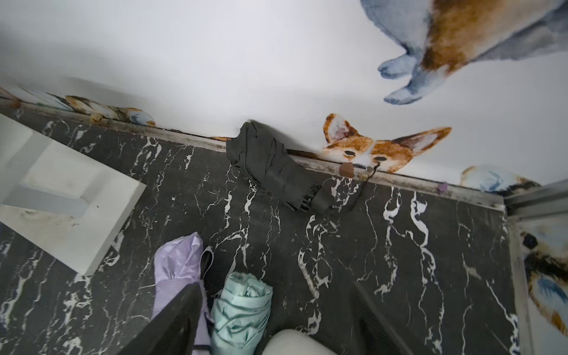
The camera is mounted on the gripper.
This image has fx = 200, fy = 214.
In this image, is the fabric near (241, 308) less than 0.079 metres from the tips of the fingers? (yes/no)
no
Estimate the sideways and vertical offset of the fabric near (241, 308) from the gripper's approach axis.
0.041 metres left, 0.144 metres down
